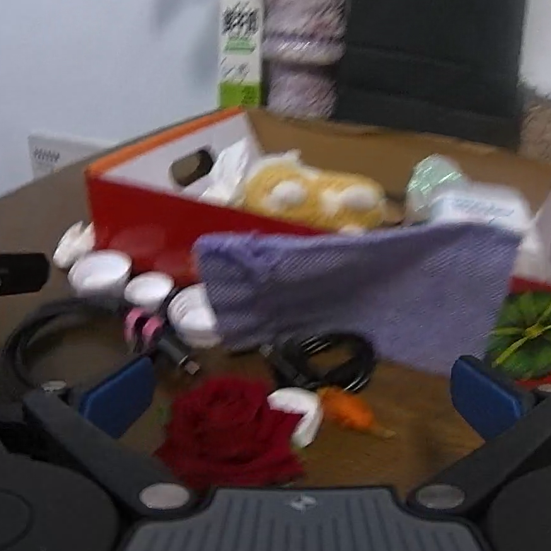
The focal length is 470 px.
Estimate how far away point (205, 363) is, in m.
0.246
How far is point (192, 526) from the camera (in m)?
0.050
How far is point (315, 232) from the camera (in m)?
0.235
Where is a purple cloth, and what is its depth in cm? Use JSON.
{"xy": [355, 291], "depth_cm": 22.4}
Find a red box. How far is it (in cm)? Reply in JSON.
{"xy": [128, 215], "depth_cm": 28.7}
